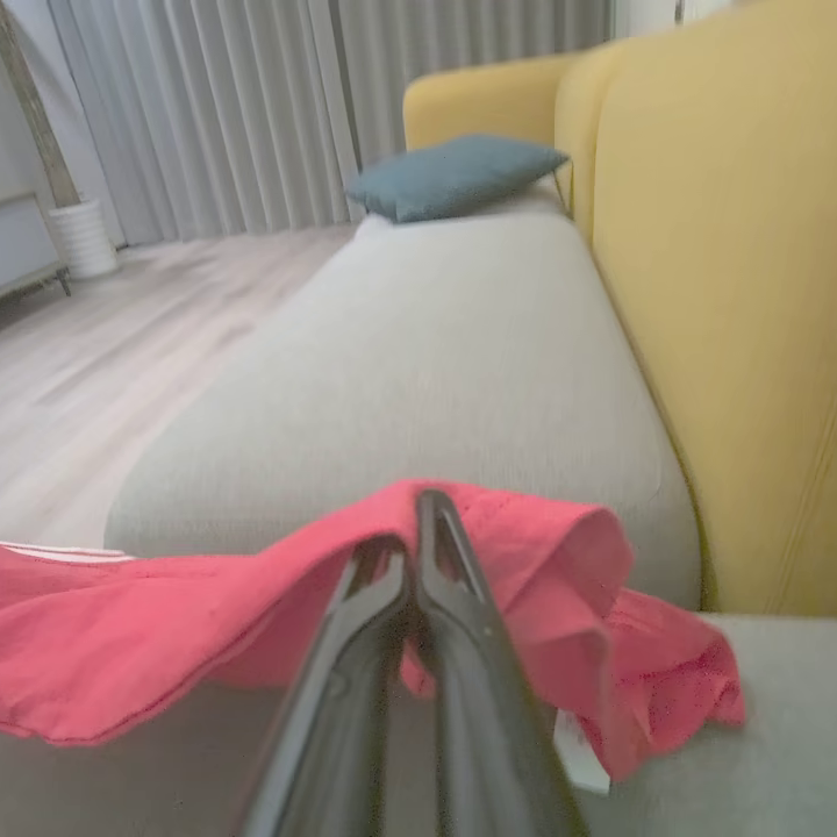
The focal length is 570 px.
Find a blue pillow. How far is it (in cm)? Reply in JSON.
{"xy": [438, 181], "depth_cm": 141.1}
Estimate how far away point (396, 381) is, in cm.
62.8
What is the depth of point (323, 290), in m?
1.005
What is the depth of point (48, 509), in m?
1.201
